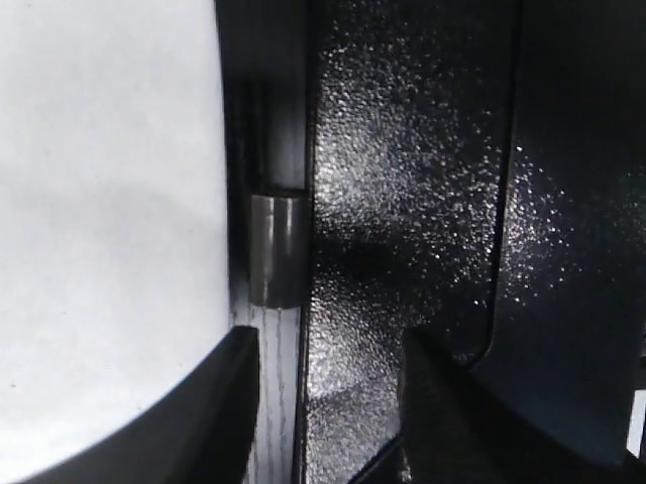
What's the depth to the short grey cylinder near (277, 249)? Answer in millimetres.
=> It's about 147 millimetres away.
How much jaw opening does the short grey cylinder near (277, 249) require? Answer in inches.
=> Something like 0.7 inches.
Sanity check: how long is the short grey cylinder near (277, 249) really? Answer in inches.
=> That's around 1.3 inches.
